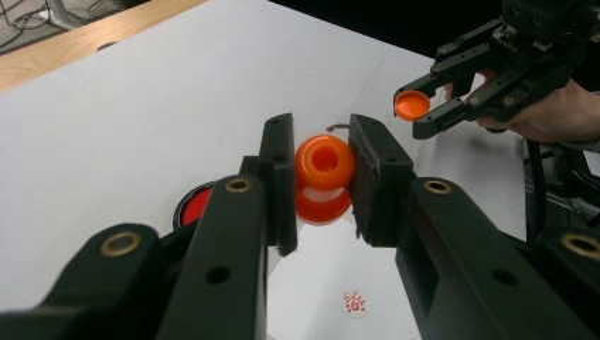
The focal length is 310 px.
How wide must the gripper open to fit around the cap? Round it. 3 centimeters.
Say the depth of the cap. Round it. 25 centimeters.
